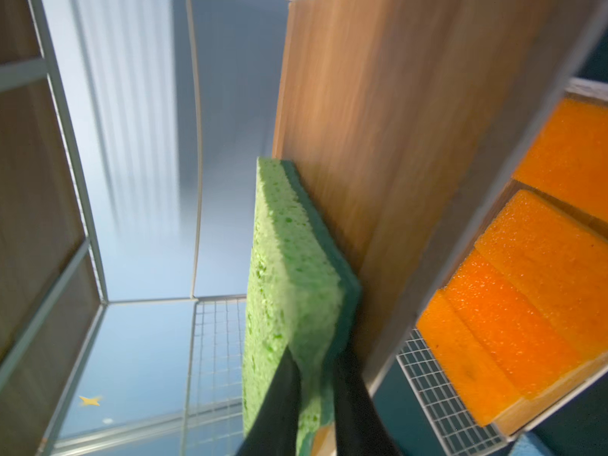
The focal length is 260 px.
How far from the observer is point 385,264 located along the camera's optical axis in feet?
0.24

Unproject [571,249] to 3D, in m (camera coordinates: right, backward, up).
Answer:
(0.211, -0.197, -0.016)

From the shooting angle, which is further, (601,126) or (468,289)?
(468,289)

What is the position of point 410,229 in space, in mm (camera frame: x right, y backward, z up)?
(27, -64, 0)

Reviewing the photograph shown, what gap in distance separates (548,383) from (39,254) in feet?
1.30

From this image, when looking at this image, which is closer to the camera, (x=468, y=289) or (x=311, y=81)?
(x=311, y=81)

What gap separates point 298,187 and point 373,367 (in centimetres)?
8.2

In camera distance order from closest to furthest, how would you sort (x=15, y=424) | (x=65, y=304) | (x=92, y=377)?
1. (x=15, y=424)
2. (x=65, y=304)
3. (x=92, y=377)

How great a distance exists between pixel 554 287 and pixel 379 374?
21.2cm

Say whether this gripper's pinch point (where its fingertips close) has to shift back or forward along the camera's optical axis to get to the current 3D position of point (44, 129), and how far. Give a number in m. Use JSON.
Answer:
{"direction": "forward", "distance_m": 0.070}

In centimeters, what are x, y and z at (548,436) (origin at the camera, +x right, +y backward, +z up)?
(22.9, -24.8, -18.2)

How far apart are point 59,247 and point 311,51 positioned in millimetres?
225

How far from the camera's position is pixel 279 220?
102 millimetres

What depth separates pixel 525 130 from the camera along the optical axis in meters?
0.04

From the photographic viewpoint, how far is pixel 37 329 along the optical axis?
0.18 metres

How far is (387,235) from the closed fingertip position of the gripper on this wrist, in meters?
0.05

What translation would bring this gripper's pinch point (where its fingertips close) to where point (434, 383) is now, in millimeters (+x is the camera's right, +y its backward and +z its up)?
(153, -213, -128)

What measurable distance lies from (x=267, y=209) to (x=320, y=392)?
0.07 meters

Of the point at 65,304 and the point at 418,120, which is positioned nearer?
the point at 418,120

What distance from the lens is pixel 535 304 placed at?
0.714 ft

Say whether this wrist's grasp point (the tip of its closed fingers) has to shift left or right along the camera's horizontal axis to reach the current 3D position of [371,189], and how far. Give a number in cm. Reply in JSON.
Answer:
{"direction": "right", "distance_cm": 2.0}

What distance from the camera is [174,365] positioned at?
2.096 ft

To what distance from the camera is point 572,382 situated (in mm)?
219

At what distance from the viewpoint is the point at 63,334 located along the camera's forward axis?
0.704 feet

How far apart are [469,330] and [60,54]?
19.73 inches

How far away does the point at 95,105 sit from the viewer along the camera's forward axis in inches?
11.14

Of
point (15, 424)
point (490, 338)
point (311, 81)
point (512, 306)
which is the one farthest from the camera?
point (490, 338)
